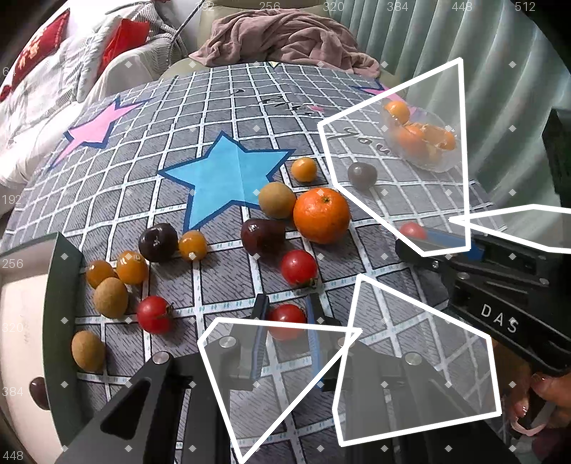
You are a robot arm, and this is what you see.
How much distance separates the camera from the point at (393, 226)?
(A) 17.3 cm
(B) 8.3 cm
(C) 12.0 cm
A
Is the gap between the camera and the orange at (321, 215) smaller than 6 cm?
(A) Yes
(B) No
B
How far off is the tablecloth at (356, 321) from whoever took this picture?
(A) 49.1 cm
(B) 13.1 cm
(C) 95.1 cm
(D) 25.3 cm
B
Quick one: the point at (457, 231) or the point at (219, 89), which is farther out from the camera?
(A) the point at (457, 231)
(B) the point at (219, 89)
B
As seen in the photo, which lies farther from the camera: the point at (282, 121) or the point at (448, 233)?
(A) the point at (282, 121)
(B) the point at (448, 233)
A
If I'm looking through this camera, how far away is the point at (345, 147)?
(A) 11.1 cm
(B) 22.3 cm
B
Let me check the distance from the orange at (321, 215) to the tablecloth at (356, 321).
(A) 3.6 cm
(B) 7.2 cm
B
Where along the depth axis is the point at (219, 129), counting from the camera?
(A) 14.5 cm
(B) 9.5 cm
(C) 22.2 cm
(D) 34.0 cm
C
